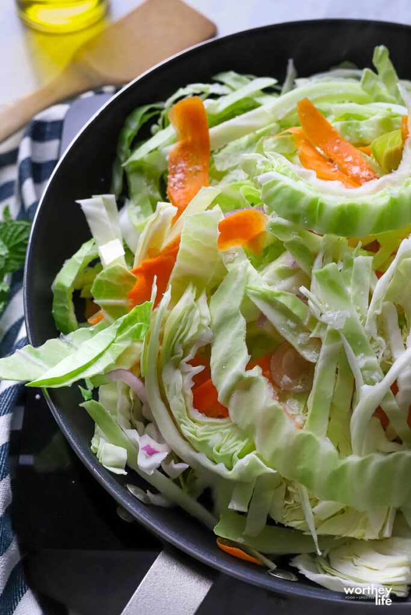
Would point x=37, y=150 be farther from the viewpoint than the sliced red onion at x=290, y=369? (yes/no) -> yes
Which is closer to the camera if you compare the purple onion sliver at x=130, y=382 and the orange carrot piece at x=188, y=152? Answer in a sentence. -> Of the purple onion sliver at x=130, y=382 and the orange carrot piece at x=188, y=152, the lower depth value goes to the purple onion sliver.
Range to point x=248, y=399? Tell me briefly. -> Along the camera's viewing axis, point x=248, y=399 is 418 mm out.
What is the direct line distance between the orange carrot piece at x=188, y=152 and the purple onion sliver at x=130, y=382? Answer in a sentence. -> From the orange carrot piece at x=188, y=152 to the purple onion sliver at x=130, y=382 it is 157 mm.
